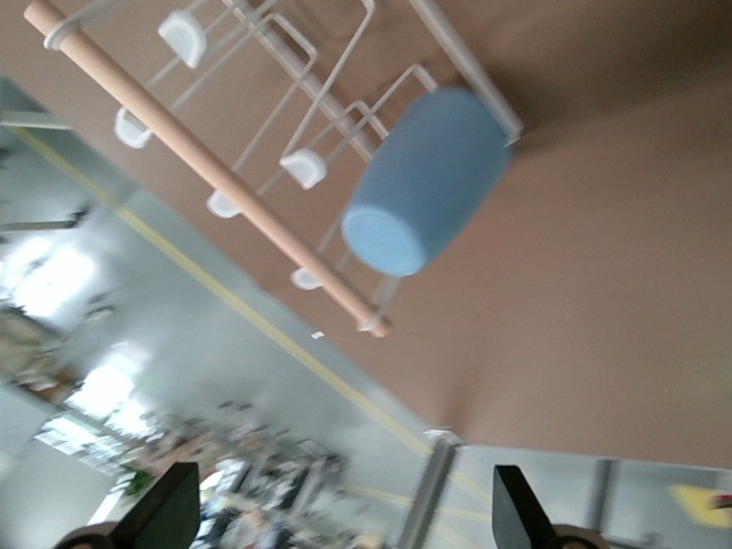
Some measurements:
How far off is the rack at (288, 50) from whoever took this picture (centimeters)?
40.0 centimeters.
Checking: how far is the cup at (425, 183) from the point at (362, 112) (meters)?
0.162 meters.
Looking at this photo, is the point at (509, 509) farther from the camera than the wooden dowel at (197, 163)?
No.
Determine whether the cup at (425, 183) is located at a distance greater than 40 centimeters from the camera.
No.
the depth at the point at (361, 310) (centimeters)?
32.1 centimeters.
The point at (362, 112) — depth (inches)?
16.3 inches.
